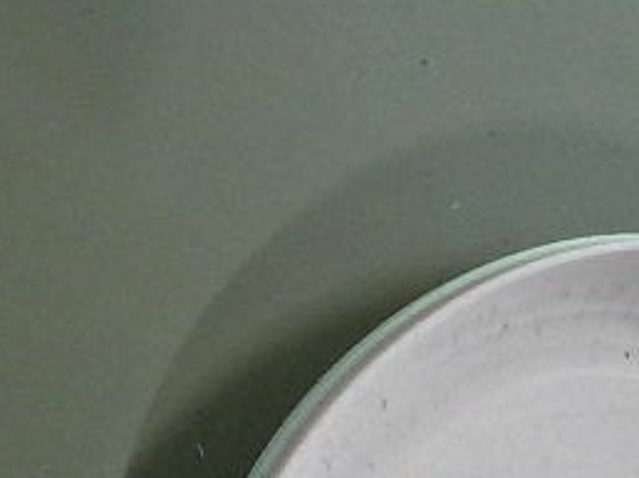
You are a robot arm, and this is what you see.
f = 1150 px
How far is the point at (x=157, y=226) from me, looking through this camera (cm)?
27.1

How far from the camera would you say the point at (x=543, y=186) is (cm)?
31.0

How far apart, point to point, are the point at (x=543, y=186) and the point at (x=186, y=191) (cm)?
9.8

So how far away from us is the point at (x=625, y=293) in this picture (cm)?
29.4

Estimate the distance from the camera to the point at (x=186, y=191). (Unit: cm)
27.3

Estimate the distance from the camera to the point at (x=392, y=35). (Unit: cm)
28.9

